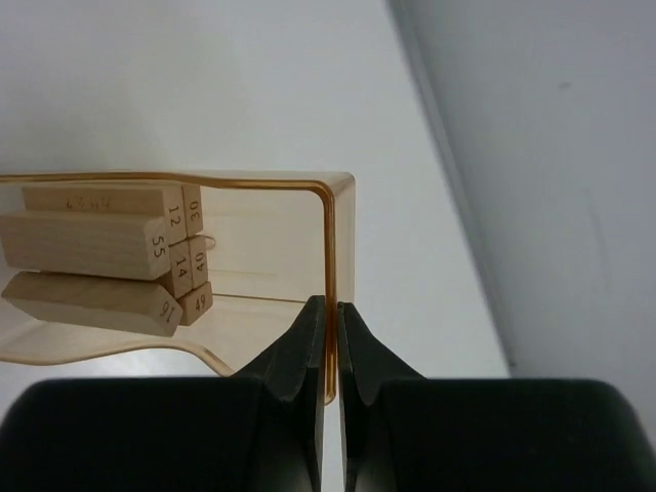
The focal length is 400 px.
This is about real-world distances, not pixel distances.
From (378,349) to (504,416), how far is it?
0.210 feet

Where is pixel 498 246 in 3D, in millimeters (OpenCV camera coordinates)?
(268, -7, 659)

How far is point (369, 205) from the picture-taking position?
0.438 m

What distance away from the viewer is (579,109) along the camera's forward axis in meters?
0.474

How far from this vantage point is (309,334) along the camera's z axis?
0.104 meters

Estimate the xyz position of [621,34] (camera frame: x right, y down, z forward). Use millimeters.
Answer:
(295, -224, 412)

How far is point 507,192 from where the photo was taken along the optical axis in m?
0.595

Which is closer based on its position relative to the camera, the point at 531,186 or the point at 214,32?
the point at 214,32

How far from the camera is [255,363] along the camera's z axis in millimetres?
86

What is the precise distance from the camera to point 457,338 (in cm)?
57.5

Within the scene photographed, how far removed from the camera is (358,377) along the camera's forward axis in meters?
0.076

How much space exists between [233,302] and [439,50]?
46.5 centimetres

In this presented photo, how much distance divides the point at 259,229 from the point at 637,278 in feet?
1.849

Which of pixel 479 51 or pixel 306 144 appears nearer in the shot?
pixel 306 144

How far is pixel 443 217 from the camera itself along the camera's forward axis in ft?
1.772

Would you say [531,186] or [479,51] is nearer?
[479,51]

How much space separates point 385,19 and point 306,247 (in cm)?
34.9
